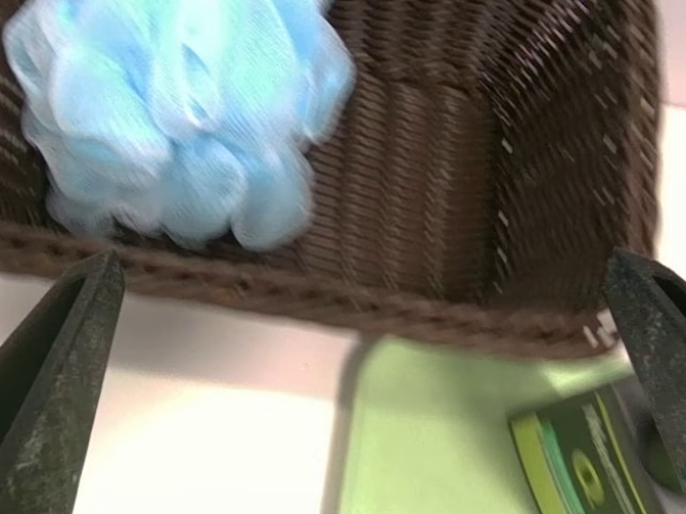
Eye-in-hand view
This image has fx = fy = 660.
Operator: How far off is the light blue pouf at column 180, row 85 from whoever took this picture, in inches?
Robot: 9.0 in
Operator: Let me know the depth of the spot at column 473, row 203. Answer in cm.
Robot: 35.2 cm
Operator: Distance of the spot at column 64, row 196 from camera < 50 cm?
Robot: Yes
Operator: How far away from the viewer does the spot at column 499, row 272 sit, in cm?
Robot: 33.0 cm
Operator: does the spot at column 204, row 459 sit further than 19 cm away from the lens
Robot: Yes
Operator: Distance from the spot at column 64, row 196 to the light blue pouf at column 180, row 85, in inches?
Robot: 3.0 in
